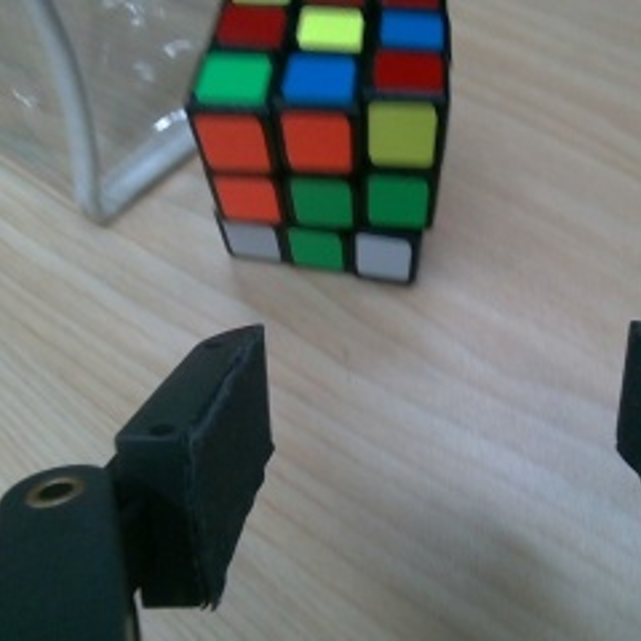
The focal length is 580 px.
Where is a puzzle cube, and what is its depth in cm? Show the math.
Position in the image: (319, 132)
Opposite edges: (194, 128), (445, 143)
Size in the image = sqrt((445 - 194)^2 + (143 - 128)^2) = 251 px
Real size: about 5.4 cm
Depth = focal length * real size / size in the image = 580 * 5.4 / 251 = 12.5 cm
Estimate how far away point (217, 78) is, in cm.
12.3
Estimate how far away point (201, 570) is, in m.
0.067
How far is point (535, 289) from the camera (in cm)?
16.5
